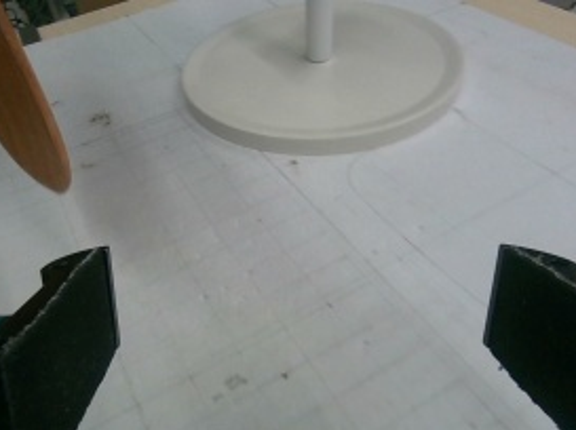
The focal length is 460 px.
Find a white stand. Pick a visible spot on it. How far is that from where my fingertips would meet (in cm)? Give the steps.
Where the fingertips would meet: at (289, 278), depth ≈ 11.2 cm
White stand: at (330, 87), depth ≈ 31.6 cm
Forward = object depth − fingertip depth = 31.6 − 11.2 = 20.4 cm
Right of the fingertips ≈ 4.4 cm
Down from the fingertips ≈ -12.0 cm
Total distance = √(forward² + right² + down²) = √(20.4² + 4.4² + (-12.0)²) = 24.1 cm
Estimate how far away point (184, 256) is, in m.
0.243
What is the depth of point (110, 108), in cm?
35.0
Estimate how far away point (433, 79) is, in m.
0.311
